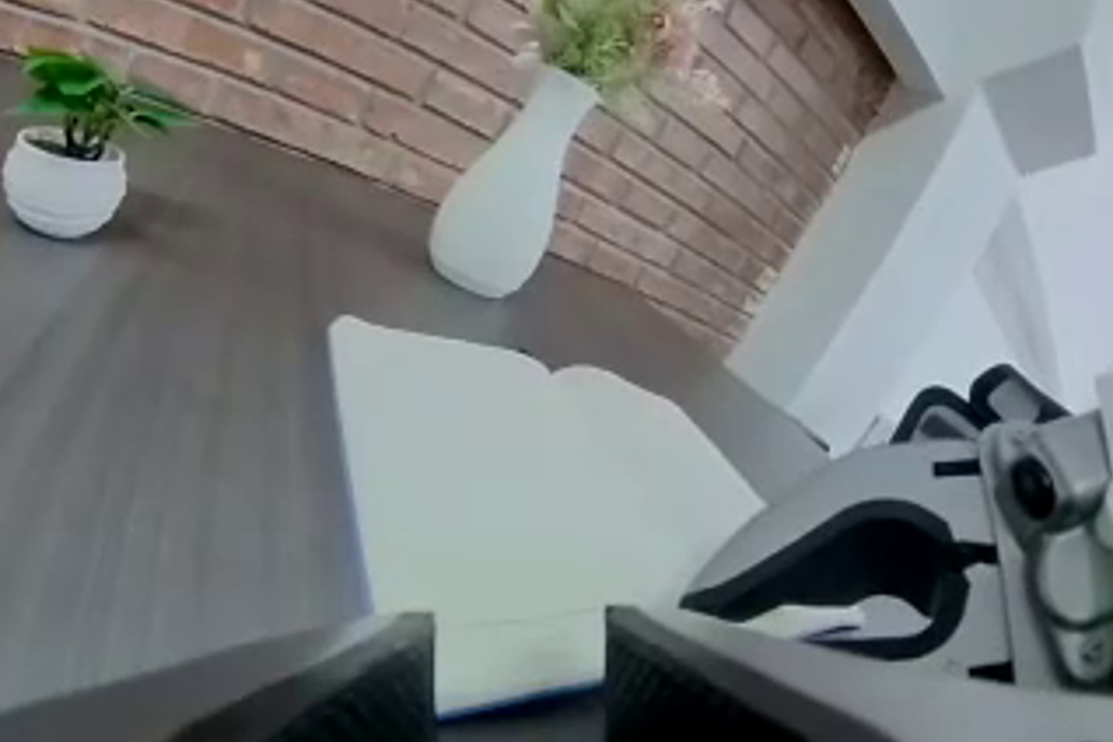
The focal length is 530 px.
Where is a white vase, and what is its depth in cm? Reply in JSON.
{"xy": [516, 201], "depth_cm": 44.0}
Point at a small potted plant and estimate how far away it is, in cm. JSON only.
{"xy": [71, 152], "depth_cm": 20.3}
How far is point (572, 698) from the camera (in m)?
0.15
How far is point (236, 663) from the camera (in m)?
0.08
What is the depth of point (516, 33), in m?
0.65
